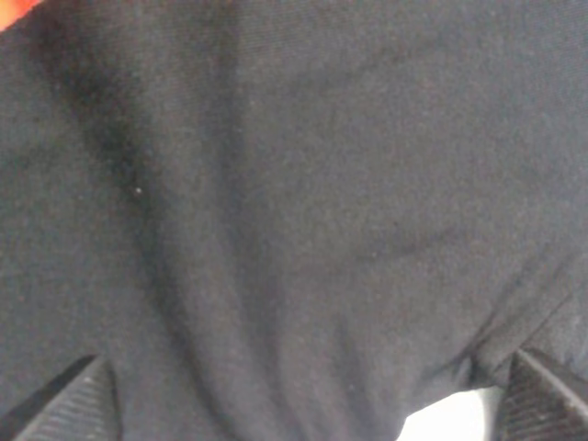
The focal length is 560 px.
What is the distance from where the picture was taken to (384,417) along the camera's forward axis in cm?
16.3

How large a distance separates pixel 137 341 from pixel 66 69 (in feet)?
0.21

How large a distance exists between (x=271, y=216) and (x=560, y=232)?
0.283ft

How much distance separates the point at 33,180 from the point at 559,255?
0.14 metres

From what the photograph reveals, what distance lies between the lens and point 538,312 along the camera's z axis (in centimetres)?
16.1

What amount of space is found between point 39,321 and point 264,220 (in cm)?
5.8

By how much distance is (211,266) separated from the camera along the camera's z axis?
0.451 ft

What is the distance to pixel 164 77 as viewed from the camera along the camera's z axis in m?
0.12

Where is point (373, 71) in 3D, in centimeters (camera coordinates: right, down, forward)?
(1.9, -3.6, 13.6)

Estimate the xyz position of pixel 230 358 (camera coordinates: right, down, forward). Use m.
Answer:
(-0.017, 0.036, 0.145)

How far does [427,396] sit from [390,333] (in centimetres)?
2.4

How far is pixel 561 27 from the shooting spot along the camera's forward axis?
0.482ft

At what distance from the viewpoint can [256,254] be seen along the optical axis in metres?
0.14

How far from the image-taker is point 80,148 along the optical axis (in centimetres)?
12.2

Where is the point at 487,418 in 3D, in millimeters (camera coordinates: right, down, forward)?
(57, 59, 170)

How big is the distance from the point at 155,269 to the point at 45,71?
0.05 meters

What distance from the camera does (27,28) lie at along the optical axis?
0.373 feet

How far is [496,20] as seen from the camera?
14.1cm
